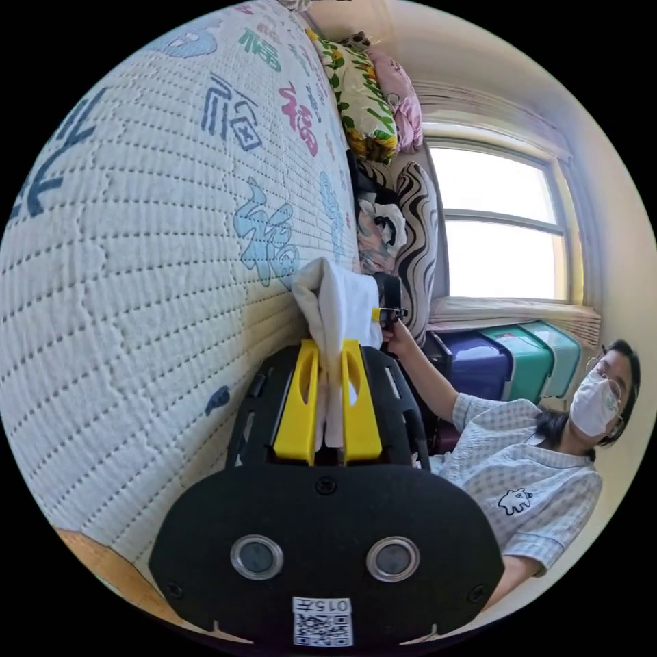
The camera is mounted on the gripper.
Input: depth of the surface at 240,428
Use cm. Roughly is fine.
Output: 7 cm
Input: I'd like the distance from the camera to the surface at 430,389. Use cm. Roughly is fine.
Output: 45 cm
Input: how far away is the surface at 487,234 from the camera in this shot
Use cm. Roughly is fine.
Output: 104 cm
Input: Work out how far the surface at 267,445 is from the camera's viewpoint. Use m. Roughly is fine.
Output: 0.06 m
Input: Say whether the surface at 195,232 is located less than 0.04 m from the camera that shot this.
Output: Nope
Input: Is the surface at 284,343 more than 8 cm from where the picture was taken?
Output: Yep
